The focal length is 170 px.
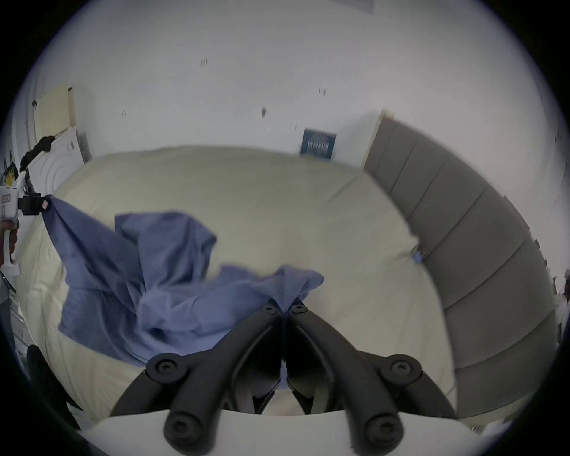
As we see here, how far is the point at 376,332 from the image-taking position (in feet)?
0.826

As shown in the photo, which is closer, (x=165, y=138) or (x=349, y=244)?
(x=349, y=244)

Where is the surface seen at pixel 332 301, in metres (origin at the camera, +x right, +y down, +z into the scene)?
(0.089, 0.138, 0.291)

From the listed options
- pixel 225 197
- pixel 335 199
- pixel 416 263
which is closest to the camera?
pixel 416 263

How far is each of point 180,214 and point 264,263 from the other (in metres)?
0.238

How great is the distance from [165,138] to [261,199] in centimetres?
85.5

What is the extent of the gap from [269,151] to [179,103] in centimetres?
60.3

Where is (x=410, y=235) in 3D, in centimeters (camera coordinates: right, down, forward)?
(36.4, 2.1, 40.0)

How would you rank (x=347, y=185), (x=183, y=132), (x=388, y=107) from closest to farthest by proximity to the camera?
(x=347, y=185)
(x=388, y=107)
(x=183, y=132)

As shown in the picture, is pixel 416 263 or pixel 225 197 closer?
pixel 416 263

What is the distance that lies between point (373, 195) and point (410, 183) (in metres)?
0.146

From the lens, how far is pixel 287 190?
0.526 meters

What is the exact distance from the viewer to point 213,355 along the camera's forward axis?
51mm

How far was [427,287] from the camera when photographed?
0.299 meters

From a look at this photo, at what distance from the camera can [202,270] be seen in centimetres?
29.7

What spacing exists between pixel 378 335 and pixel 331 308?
0.371ft

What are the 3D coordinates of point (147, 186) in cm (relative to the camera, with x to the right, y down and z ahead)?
(-49.5, -14.8, 46.0)

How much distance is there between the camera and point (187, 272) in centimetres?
27.2

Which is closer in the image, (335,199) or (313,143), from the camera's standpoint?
(335,199)

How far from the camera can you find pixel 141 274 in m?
0.228

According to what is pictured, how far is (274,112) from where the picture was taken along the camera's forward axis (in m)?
0.725

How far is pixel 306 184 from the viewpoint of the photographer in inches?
22.37

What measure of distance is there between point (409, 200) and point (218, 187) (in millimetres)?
626
